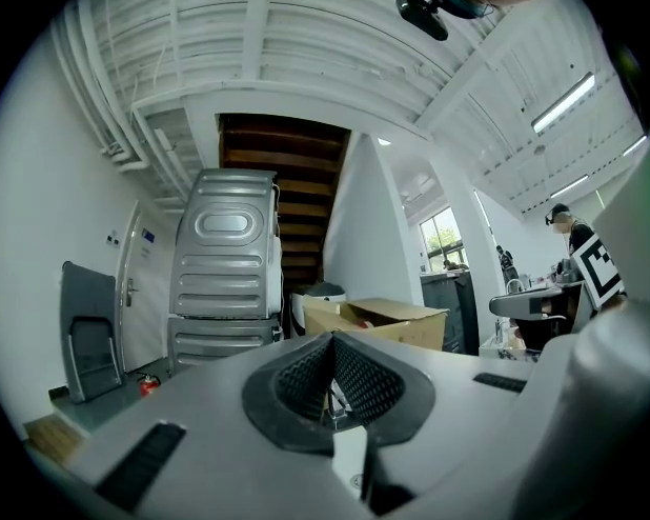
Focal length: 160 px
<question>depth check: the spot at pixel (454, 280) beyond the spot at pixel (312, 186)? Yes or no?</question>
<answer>No</answer>
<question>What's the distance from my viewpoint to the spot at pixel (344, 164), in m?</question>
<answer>The spot at pixel (344, 164) sits about 1.616 m away.</answer>
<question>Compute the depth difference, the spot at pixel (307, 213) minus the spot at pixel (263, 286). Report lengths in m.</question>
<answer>The spot at pixel (307, 213) is farther by 1.093 m.</answer>
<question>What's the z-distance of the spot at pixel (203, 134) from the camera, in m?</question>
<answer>The camera is 0.944 m from the spot at pixel (203, 134).</answer>
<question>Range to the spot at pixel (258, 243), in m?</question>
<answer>It's about 0.739 m away.</answer>
